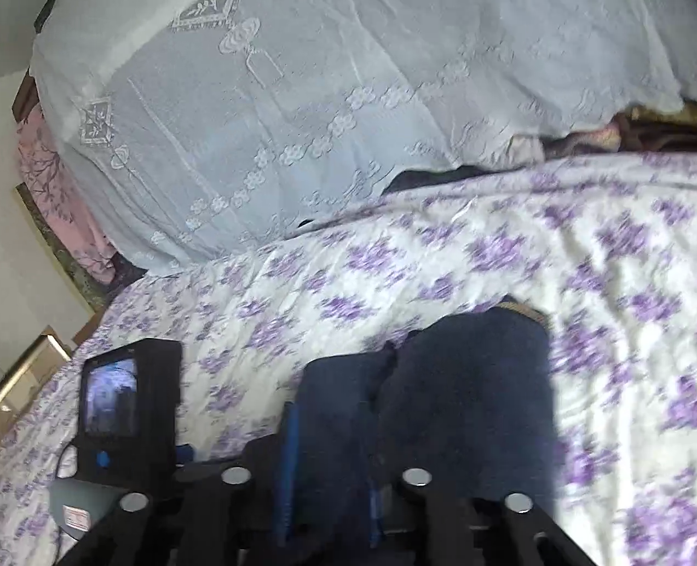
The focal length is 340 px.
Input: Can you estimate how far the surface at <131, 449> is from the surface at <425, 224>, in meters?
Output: 0.42
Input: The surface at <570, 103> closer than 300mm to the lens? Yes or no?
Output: no
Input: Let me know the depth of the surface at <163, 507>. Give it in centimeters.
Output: 6
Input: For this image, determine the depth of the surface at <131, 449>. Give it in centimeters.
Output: 12
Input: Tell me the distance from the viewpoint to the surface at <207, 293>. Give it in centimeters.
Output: 61
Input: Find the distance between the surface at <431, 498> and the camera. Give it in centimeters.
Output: 7
